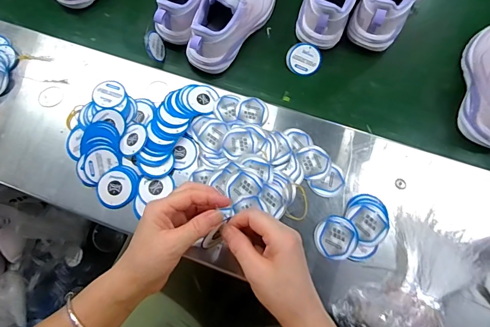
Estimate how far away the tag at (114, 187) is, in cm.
48.2
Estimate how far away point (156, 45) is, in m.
0.564
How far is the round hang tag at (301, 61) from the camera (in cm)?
56.4
